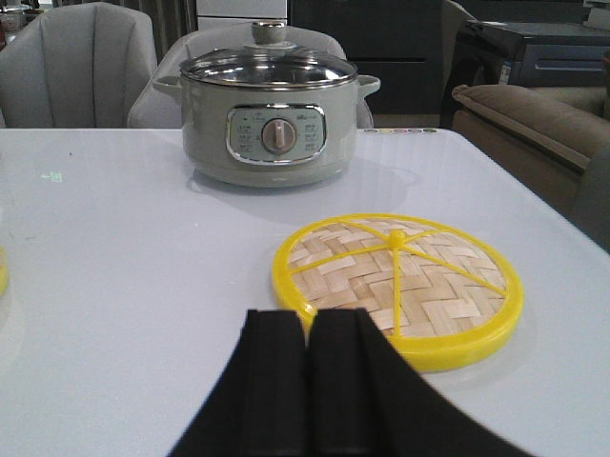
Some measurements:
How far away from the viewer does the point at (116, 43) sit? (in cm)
Approximately 134 centimetres.

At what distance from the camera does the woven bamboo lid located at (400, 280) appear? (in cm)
Approximately 38 centimetres.

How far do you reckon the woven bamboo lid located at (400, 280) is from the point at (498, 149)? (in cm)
Approximately 120 centimetres.

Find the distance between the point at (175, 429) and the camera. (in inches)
Approximately 12 inches.

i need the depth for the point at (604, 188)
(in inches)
Approximately 28 inches.

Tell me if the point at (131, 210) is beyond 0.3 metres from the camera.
Yes.

